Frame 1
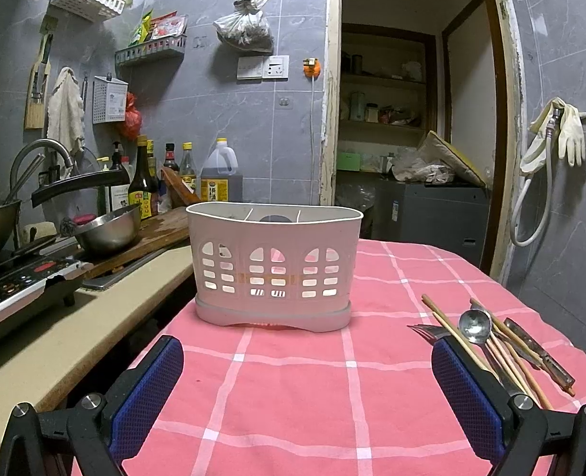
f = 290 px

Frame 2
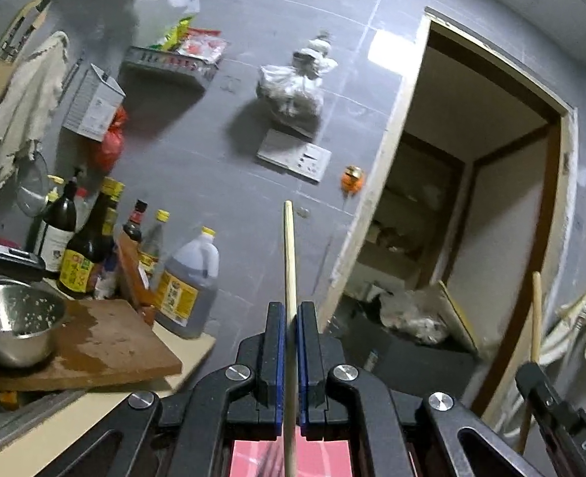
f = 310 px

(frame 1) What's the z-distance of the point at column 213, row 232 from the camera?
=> 29.3 centimetres
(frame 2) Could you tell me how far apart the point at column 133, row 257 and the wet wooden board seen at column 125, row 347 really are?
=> 23.9 centimetres
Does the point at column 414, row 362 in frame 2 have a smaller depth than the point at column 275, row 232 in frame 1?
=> no
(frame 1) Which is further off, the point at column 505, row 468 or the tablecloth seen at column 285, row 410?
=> the tablecloth seen at column 285, row 410
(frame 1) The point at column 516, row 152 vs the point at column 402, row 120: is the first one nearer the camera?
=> yes
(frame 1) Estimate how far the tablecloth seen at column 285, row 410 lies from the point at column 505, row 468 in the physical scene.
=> 18.7 centimetres
